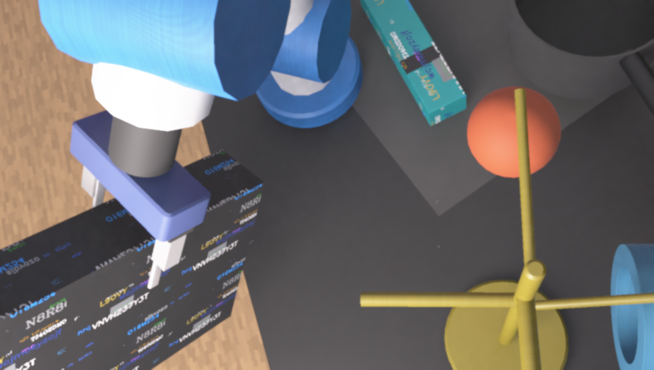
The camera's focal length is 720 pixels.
quick q: the ball at pixel (x=501, y=131) under 60 cm from the cam?
Answer:
yes
Would you say the point at (x=554, y=44) lies more than 50 cm from where the camera is?
Answer:
yes
What's the z-distance of the point at (x=439, y=61) from the camera? Report lengths in centimeters. Just the number.
Answer:
81.2
Please report the distance between the lens and the point at (x=613, y=284). Report lengths in centimeters. Just the number.
Answer:
60.8
does the point at (x=245, y=117) sit closer to the lens than the point at (x=482, y=311) does
Answer:
no
What distance separates the point at (x=229, y=268) from the camera? Report lengths in centimeters. Just the number.
Answer:
67.5
